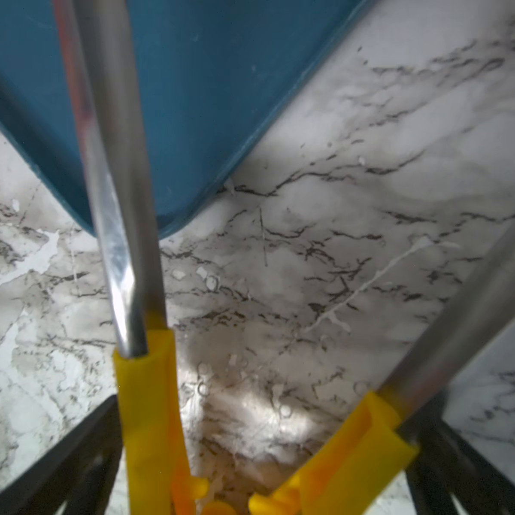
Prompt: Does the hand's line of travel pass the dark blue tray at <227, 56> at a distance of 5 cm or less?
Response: no

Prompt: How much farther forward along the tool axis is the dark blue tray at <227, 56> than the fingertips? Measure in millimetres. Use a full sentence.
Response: The along-axis distance from the fingertips to the dark blue tray at <227, 56> works out to 50 mm.

